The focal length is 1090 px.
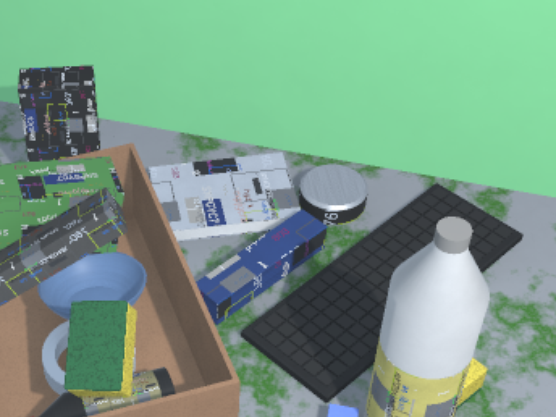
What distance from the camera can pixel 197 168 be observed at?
1.439 metres

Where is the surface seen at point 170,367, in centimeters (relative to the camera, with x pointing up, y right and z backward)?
(-18.1, -12.1, -122.5)

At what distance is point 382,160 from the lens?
5.200 feet

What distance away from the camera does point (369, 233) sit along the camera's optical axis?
139.9 centimetres

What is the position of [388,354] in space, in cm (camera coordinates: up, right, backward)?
(-14.0, 10.4, -105.8)

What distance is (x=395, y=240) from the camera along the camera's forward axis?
137.3 centimetres

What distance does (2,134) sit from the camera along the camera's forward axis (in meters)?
1.502

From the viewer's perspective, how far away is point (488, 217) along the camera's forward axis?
140.6cm

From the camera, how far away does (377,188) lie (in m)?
1.459

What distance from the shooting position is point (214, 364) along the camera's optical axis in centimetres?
114.2

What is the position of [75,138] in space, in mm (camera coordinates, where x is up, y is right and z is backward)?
(90, -257, -1365)

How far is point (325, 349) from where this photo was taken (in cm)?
124.3
